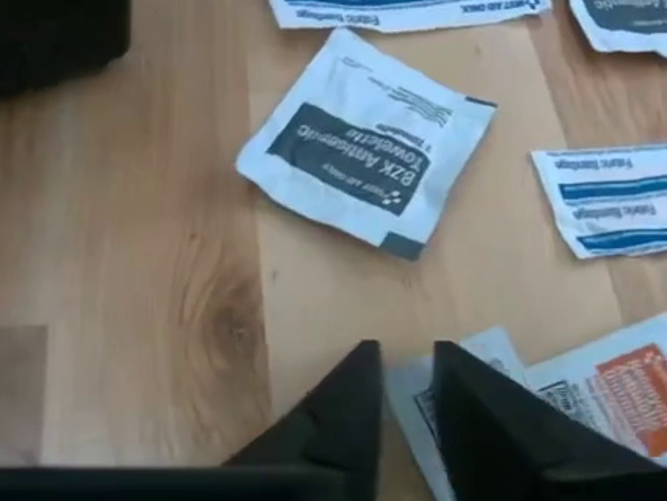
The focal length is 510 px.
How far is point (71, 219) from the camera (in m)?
0.112
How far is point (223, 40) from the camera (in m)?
0.134
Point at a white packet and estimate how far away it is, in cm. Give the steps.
Pixel: (357, 154)
Edges: (282, 101), (450, 186)
Size in the image = sqrt((450 - 282)**2 + (186 - 101)**2) = 188 px
Real size ~ 4.8 cm
Distance from the camera = focal length * real size / size in the image = 510 * 4.8 / 188 = 13.0 cm
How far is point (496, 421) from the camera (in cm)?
6.9
